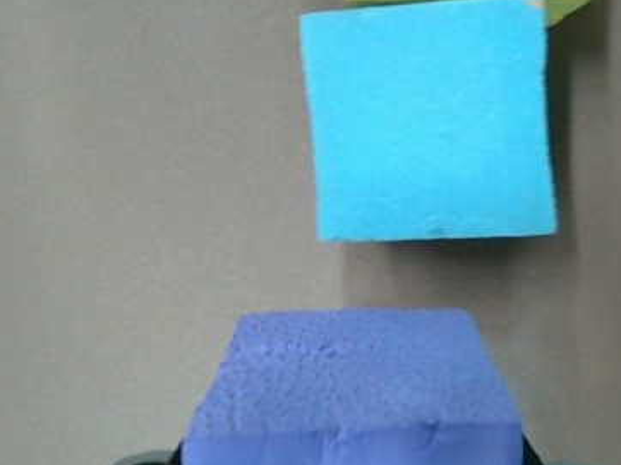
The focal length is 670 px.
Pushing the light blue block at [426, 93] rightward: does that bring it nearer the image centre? No
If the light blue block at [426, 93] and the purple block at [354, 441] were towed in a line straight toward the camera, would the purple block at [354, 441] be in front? Yes
